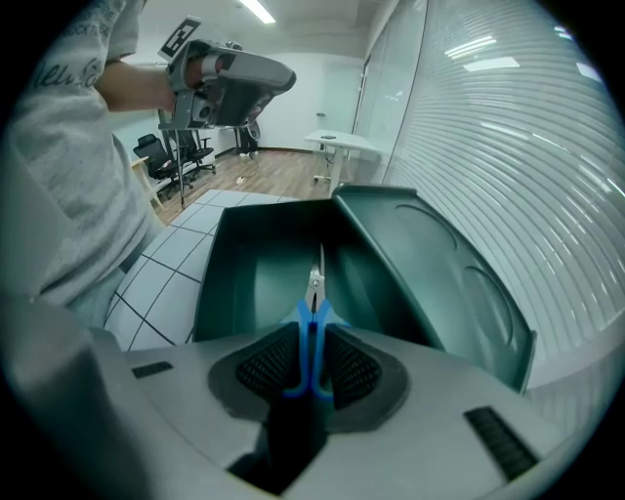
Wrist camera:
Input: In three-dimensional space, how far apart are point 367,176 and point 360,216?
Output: approx. 1.433 meters
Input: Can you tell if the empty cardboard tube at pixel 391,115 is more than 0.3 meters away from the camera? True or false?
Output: The camera can't see the empty cardboard tube from here.
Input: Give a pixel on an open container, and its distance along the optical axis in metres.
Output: 244,282, 0.150 meters
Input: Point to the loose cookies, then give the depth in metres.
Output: I can't spot any loose cookies.
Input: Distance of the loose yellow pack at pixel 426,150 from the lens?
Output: I don't see any loose yellow pack in this image.
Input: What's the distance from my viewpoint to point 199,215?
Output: approx. 0.219 meters
